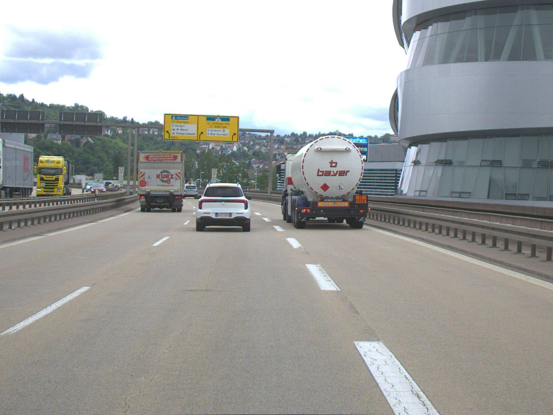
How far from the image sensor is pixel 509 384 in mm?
9437

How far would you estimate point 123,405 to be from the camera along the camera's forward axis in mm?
8254

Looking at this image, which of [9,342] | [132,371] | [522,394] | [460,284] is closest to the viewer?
[522,394]

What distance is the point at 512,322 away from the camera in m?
13.7

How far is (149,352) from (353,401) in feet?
9.40

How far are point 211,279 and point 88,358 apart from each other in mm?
8957

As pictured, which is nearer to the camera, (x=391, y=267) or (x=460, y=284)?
(x=460, y=284)

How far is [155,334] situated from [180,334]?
0.26m

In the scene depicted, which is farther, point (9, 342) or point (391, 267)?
point (391, 267)

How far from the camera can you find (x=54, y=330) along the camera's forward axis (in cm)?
1246

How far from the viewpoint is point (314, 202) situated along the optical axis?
42.5 m

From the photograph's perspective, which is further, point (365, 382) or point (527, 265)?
point (527, 265)

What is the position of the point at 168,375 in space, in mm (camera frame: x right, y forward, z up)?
(-874, 9563, -1347)

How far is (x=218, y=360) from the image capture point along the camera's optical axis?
10.5 m

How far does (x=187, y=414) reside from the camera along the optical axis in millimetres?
8032

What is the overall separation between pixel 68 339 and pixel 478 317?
513cm

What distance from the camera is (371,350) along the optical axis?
11.2 metres

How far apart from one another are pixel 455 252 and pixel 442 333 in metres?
15.4

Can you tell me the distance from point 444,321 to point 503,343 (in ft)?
6.29

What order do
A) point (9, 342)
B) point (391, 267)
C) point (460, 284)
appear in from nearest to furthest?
point (9, 342)
point (460, 284)
point (391, 267)

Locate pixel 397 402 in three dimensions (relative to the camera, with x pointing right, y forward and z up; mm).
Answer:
(872, 8542, -1397)

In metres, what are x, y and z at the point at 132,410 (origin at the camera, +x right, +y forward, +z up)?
(-0.98, 8.10, -1.38)

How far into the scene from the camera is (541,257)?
24.7 m
